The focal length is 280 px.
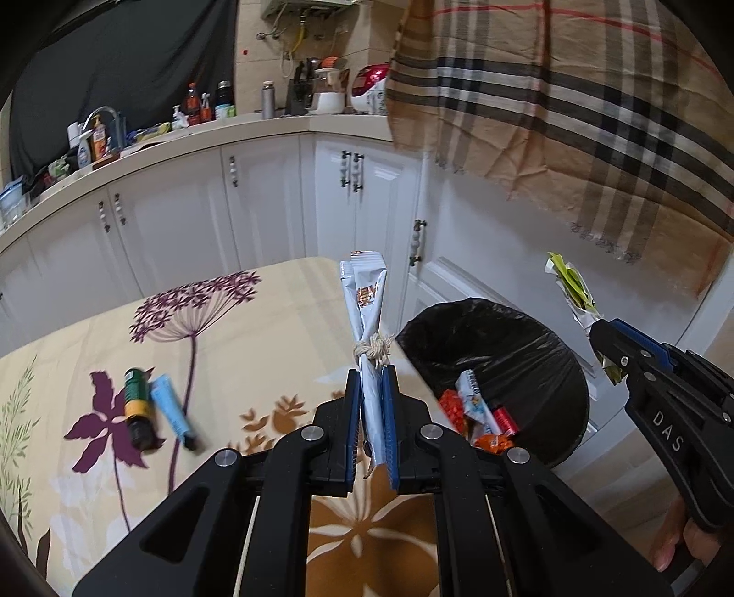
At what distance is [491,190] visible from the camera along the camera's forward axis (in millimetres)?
435

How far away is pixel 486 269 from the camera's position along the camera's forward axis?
0.510 meters

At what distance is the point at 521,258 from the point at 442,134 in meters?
0.255

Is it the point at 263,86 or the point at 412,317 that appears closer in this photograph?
the point at 412,317

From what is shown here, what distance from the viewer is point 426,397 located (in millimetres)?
200

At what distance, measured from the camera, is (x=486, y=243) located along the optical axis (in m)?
0.488

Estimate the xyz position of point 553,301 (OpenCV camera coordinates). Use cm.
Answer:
(30.7, -1.1, 40.1)

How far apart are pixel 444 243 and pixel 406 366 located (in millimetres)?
425

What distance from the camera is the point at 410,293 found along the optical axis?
2.443 ft

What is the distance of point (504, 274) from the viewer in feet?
1.561

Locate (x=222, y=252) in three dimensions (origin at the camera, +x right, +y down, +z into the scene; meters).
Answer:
(-0.579, -0.216, 0.977)

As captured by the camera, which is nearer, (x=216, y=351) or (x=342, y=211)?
(x=216, y=351)

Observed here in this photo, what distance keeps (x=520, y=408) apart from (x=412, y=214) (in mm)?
475

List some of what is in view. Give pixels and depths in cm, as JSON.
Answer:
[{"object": "glossy black plastic bag", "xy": [527, 349], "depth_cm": 38.2}, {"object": "black cap", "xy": [190, 442], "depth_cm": 14.6}]

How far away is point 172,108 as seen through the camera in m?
0.873

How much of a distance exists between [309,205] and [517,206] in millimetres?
876

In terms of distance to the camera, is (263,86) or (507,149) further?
(263,86)

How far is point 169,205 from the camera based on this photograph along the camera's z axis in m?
0.743
